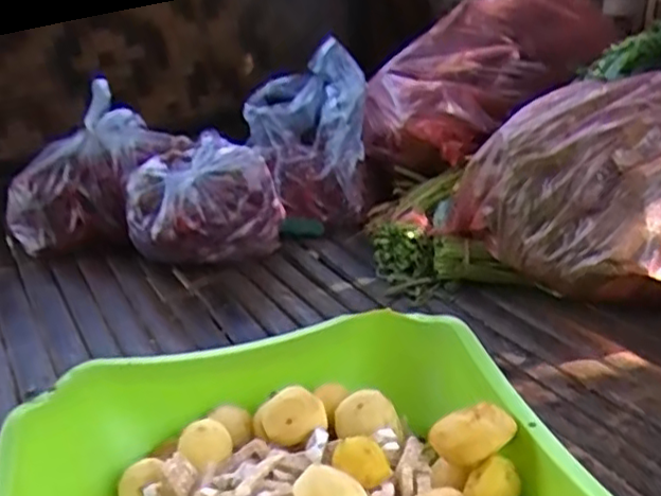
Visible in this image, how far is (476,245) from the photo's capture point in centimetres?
67.1

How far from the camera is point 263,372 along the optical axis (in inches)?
18.03

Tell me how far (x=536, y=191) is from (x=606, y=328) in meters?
0.129

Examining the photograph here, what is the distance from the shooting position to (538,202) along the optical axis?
0.592 m

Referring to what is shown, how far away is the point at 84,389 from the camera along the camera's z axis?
42.3 centimetres

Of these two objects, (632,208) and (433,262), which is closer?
(632,208)

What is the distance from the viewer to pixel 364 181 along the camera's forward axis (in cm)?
84.8

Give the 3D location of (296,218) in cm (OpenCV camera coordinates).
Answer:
(-4.2, -3.6, 86.3)

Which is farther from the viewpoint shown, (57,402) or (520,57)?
(520,57)

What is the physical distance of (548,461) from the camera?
13.85 inches

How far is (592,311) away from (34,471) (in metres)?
0.461

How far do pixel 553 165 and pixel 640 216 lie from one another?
0.082 metres

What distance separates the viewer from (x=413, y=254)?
2.306 ft

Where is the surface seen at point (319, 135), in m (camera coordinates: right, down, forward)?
(-0.014, -0.138, 0.863)

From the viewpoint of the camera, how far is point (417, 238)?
0.701 metres

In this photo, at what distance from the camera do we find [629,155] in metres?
0.560

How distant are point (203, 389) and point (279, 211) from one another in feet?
1.202

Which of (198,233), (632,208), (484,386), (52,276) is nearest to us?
(484,386)

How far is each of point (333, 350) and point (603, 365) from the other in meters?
0.228

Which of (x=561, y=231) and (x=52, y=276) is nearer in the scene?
(x=561, y=231)

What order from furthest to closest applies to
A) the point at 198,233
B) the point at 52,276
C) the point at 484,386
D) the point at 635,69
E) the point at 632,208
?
the point at 52,276, the point at 198,233, the point at 635,69, the point at 632,208, the point at 484,386

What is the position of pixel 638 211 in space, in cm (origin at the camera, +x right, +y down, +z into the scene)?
(23.8, -2.8, 54.4)

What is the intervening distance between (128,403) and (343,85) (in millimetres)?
515
